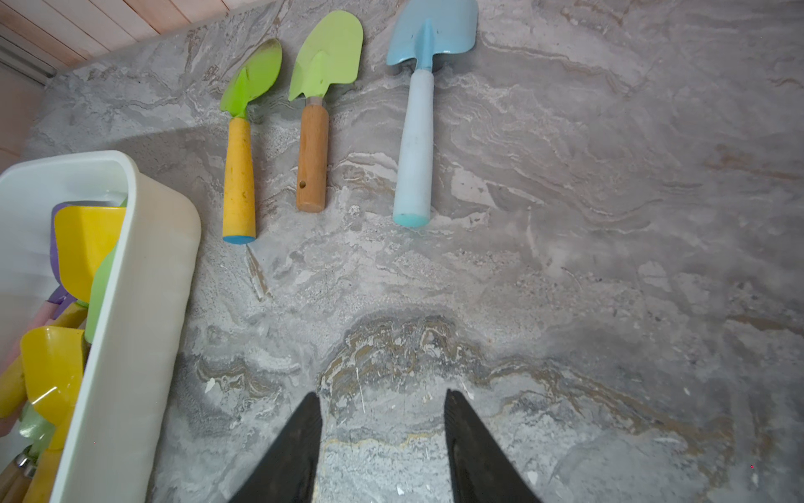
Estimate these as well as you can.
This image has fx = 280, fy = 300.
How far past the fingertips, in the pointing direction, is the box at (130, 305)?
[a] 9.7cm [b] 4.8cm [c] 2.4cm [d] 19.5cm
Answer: [a]
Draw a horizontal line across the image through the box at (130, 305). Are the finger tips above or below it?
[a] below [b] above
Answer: [a]
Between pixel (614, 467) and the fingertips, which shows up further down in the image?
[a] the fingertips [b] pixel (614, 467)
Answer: [b]
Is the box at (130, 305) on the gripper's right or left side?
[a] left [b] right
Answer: [a]
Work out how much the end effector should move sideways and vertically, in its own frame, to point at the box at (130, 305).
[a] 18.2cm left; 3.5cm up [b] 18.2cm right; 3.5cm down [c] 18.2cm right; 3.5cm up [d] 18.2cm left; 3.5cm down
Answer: [d]
